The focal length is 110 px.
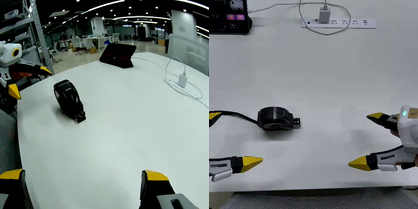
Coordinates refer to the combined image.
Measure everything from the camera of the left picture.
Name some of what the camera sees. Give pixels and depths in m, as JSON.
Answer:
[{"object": "tape measure", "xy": [68, 99], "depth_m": 0.254}]

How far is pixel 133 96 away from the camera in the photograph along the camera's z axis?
0.33 metres

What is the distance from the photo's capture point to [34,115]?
0.945 ft

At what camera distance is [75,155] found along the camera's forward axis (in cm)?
19.1

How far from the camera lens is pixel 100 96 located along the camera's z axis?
0.34 metres

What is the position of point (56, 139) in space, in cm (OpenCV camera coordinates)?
(-10.3, 7.5, 22.2)

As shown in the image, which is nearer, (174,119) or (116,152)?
(116,152)

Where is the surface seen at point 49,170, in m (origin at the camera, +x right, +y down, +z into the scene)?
(-0.097, 0.122, 0.163)

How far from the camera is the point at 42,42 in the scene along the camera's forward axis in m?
0.81

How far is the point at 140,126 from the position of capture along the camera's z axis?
244mm

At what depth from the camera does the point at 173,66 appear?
1.908 ft

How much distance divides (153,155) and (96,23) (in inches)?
240.67

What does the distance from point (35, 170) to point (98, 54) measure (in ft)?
12.65

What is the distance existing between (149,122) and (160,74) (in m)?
0.33

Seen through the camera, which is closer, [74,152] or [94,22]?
[74,152]

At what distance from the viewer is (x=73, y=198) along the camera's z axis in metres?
0.13

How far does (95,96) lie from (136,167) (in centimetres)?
23.4

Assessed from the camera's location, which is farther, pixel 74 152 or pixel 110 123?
pixel 110 123
